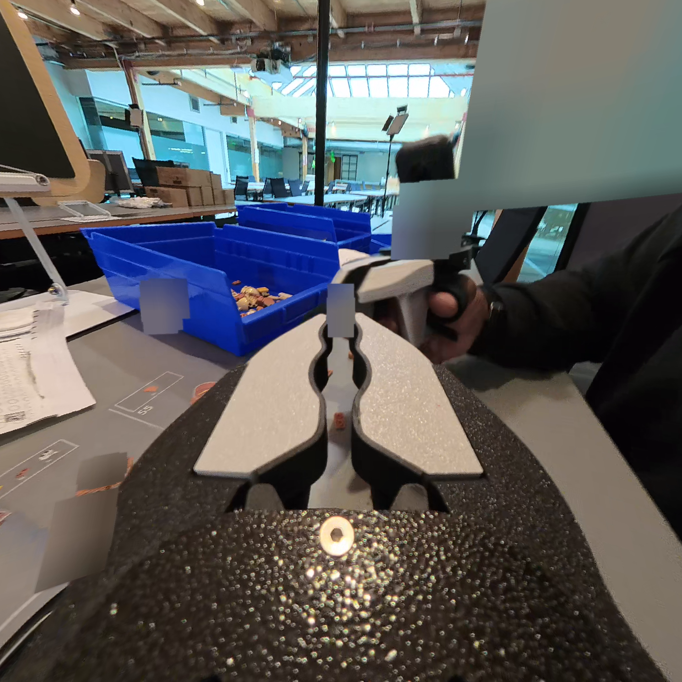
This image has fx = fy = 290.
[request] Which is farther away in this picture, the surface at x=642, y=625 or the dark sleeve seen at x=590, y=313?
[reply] the dark sleeve seen at x=590, y=313
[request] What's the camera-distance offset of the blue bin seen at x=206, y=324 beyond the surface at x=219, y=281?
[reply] about 54 mm
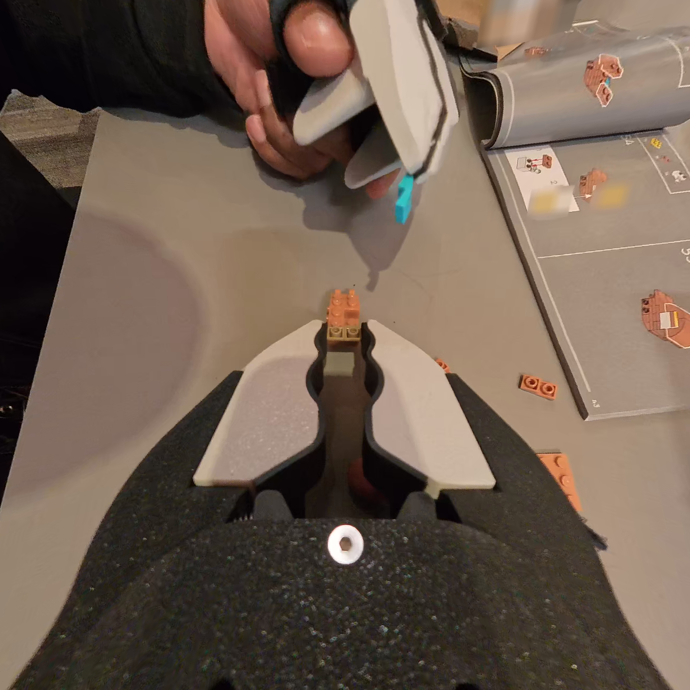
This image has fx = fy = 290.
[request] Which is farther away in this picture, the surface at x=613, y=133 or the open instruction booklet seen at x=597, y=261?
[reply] the surface at x=613, y=133
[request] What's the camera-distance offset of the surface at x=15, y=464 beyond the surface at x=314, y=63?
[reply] about 41 mm
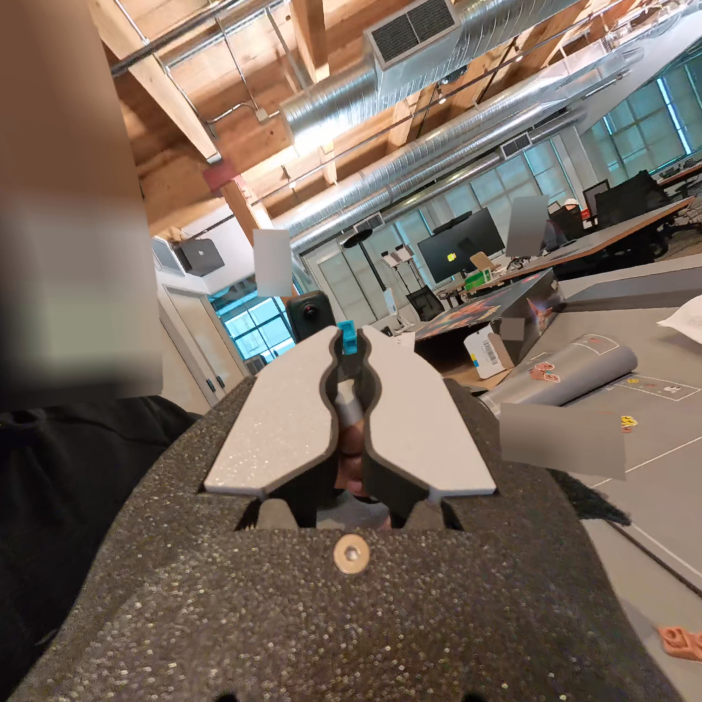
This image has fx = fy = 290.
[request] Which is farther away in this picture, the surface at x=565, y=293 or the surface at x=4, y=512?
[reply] the surface at x=565, y=293
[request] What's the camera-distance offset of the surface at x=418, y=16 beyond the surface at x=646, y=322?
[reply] about 1886 mm
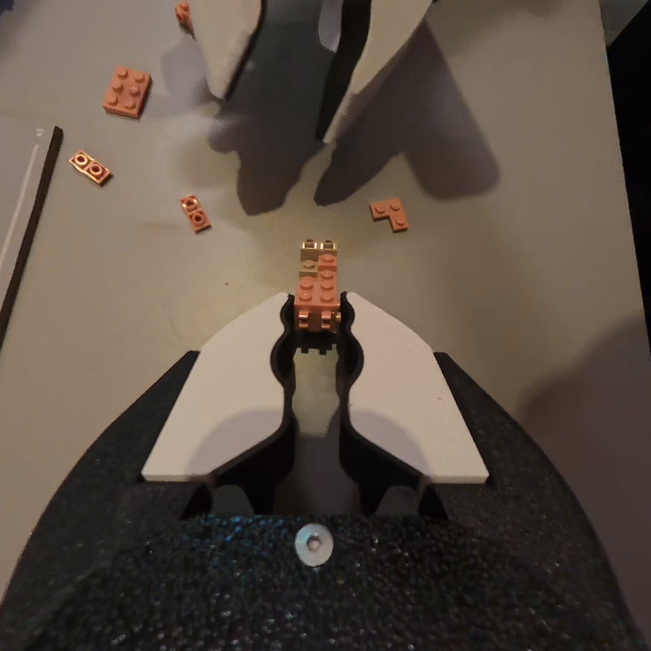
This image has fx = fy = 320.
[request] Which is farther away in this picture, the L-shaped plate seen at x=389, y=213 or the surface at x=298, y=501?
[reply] the L-shaped plate seen at x=389, y=213
